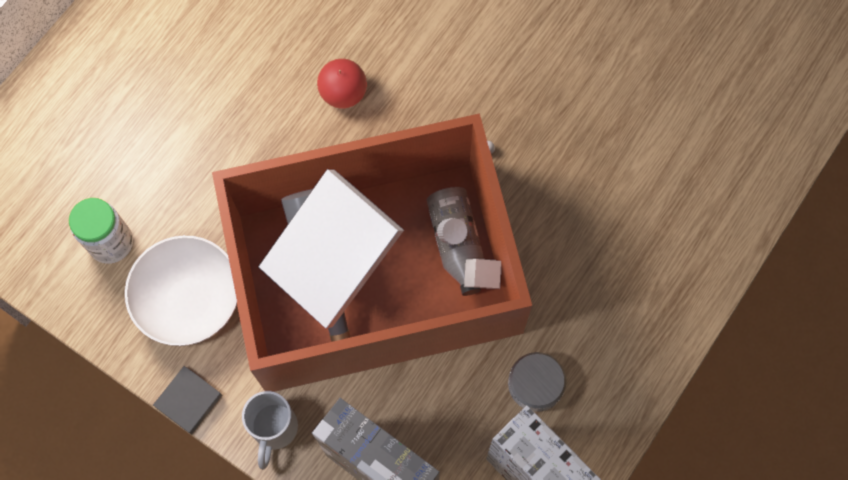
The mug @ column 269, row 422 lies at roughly 1.77m from the camera.
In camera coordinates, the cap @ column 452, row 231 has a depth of 1.76m.
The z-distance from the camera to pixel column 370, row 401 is 1.79m.
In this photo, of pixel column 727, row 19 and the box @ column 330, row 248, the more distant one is pixel column 727, row 19.
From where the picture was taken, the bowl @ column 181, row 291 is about 1.84m away.
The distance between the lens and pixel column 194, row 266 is 1.84m.
